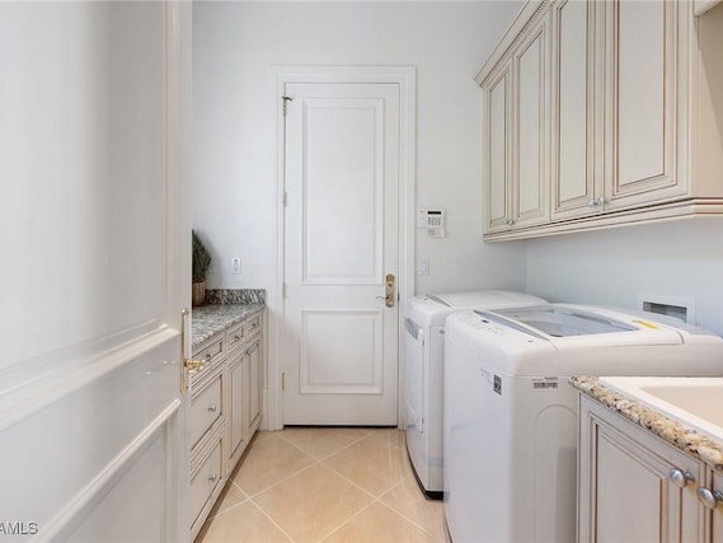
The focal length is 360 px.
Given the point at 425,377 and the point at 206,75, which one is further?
the point at 206,75

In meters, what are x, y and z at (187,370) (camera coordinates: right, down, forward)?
(-0.38, 0.22, 0.80)

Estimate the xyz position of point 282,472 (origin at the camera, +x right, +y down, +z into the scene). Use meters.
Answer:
(-0.44, 1.11, 2.02)

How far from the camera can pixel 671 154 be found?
103 centimetres

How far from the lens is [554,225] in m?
1.67

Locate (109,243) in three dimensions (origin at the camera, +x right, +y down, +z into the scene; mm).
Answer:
(-371, -41, 531)

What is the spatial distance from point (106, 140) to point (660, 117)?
136 cm

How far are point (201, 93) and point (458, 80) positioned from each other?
69.3 inches

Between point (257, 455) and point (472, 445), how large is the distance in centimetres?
144

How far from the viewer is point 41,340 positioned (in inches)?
15.7

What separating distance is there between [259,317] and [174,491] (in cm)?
173

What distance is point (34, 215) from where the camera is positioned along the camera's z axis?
39 centimetres

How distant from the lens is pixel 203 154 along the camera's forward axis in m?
2.50

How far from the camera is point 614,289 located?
1.68 metres

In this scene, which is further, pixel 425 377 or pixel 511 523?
pixel 425 377

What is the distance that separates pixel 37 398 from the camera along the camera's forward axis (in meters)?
0.38

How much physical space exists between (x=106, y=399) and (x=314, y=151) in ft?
7.39

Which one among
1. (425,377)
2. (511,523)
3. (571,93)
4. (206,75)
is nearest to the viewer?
(511,523)

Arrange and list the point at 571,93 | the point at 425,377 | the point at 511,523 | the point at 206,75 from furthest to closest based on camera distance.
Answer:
1. the point at 206,75
2. the point at 425,377
3. the point at 571,93
4. the point at 511,523

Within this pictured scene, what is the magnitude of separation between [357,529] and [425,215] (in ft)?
6.04

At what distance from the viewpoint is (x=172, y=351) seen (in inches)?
28.7

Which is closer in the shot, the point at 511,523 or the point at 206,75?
the point at 511,523

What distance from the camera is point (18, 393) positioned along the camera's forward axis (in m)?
0.36
